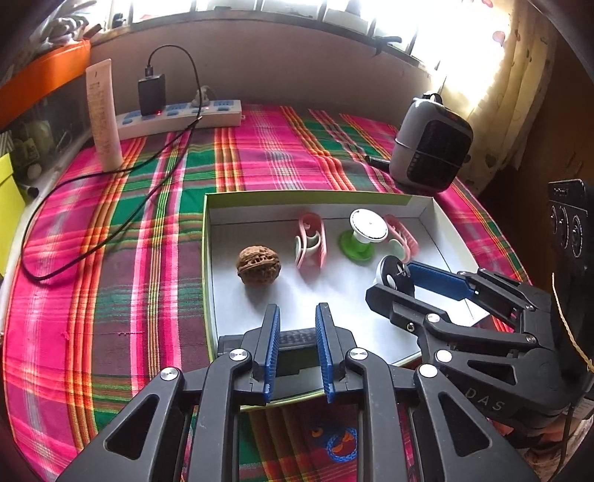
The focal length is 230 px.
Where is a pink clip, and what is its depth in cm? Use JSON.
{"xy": [310, 240], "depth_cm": 18.0}
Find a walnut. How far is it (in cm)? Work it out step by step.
Location: (258, 263)
Edges: (236, 265), (280, 265)
Apparent size = 280 − 236 = 44 px
True size ≈ 3.0 cm
Depth = focal length × true size ÷ apparent size = 230 × 3.0 ÷ 44 = 15.7 cm
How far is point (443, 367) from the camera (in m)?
0.070
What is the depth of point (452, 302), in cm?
18.9
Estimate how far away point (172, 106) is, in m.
0.290
